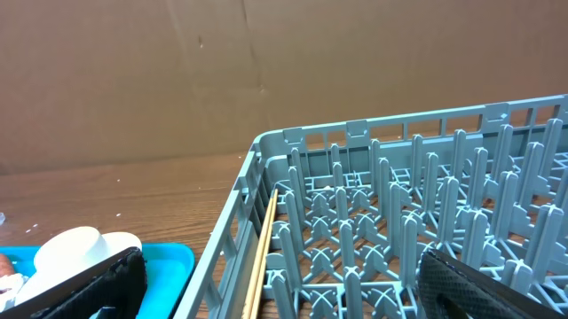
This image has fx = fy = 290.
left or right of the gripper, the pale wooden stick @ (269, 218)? Left
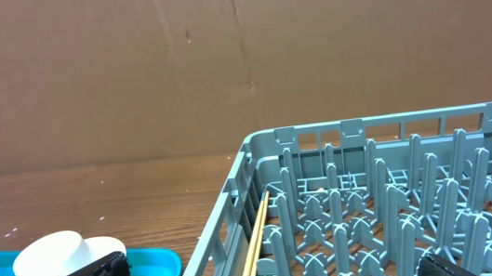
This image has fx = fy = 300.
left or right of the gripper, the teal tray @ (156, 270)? Left
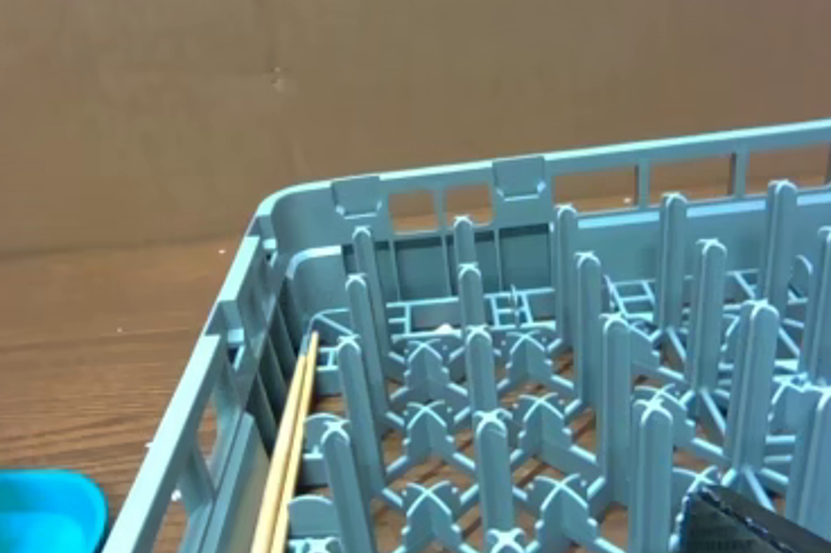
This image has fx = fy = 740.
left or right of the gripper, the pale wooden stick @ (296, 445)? Left
